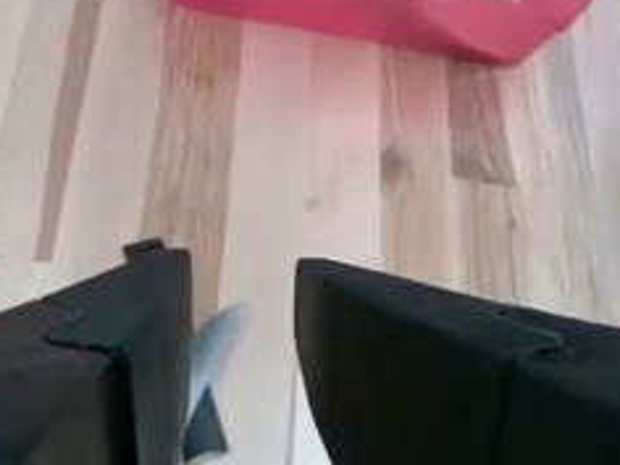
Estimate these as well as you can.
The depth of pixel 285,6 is 517 mm.
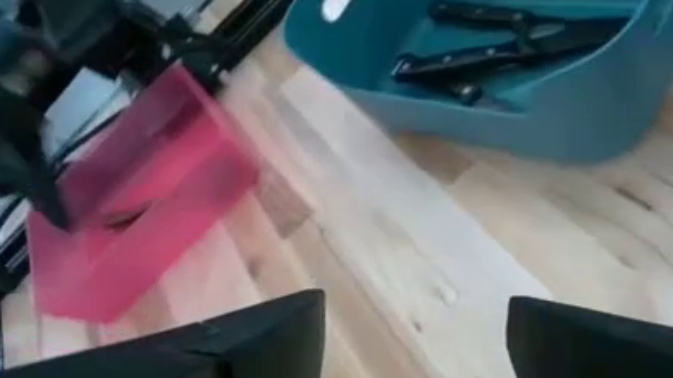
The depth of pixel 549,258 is 355 mm.
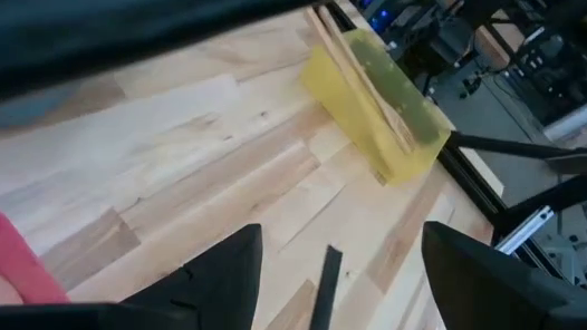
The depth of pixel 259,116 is 485 mm.
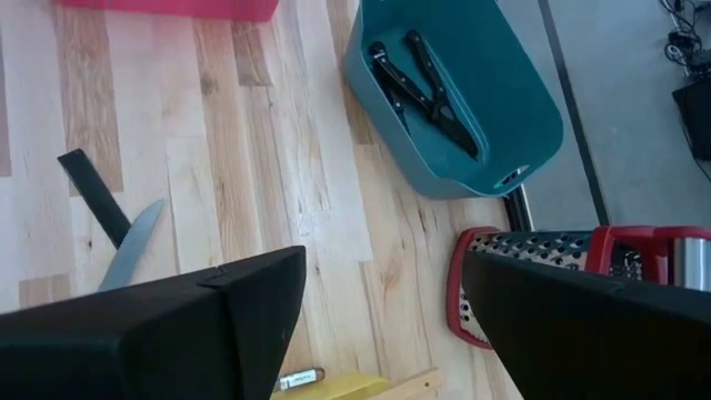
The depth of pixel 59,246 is 345 mm.
